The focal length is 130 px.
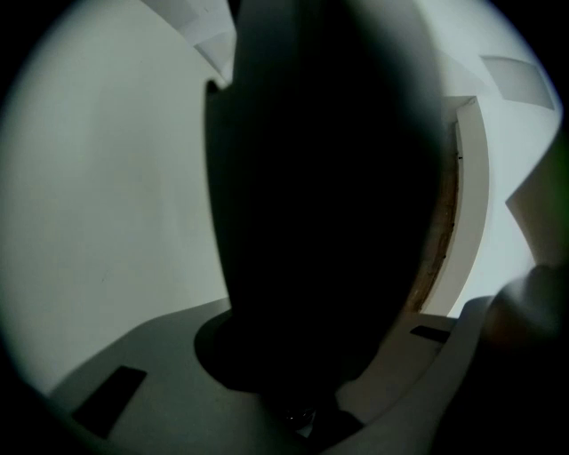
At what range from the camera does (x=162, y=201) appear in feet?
0.68
